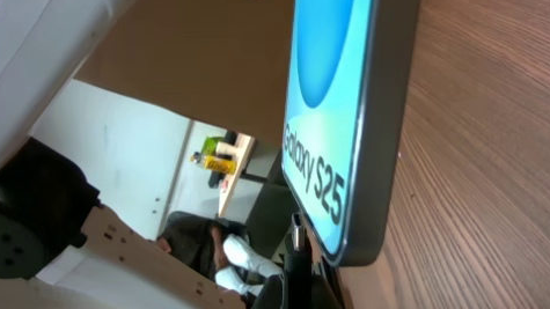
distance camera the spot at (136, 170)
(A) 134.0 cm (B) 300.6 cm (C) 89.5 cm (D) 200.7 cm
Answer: (D) 200.7 cm
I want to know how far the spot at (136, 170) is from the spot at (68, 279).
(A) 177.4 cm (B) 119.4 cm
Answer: (A) 177.4 cm
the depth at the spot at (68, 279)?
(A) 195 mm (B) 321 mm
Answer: (B) 321 mm
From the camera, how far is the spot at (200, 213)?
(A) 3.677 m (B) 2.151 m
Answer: (B) 2.151 m
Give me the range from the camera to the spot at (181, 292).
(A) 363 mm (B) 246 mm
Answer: (A) 363 mm
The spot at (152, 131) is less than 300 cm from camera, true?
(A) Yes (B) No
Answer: (A) Yes
